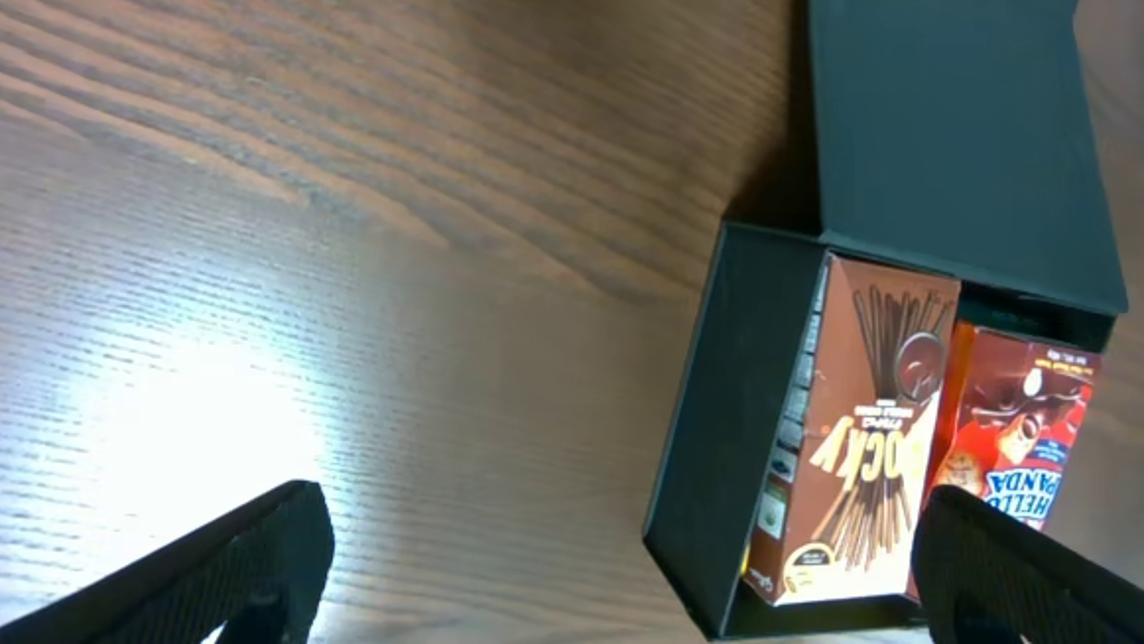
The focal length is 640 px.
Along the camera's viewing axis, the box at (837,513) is 27.4 cm out.
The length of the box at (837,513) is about 14.8 cm.
